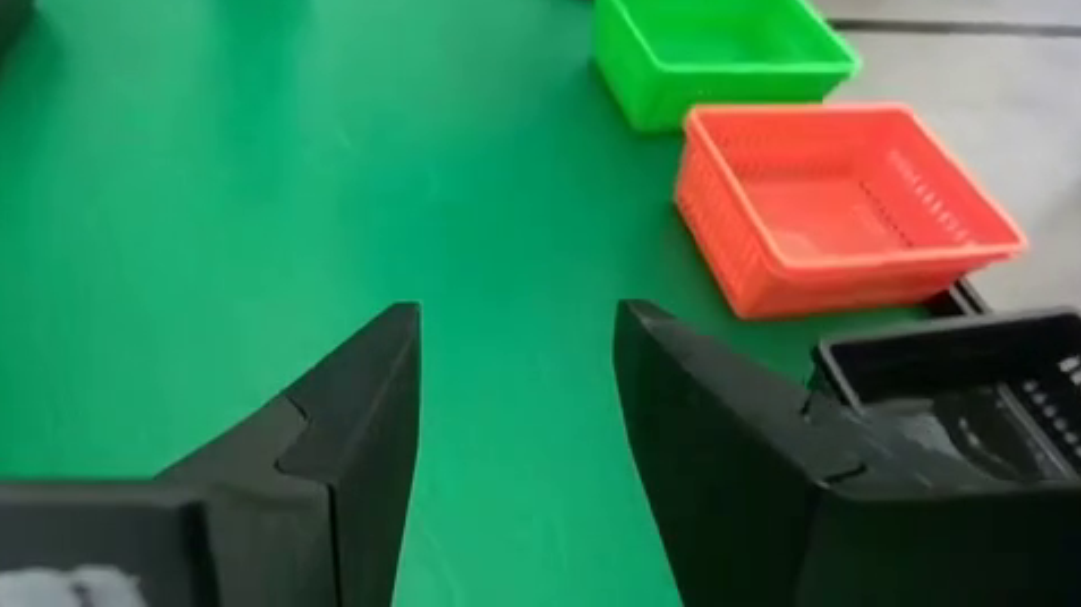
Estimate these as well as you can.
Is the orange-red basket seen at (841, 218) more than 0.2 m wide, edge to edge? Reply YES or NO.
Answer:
NO
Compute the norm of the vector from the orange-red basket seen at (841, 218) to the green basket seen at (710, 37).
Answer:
About 0.177 m
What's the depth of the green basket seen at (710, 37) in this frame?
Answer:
About 0.553 m
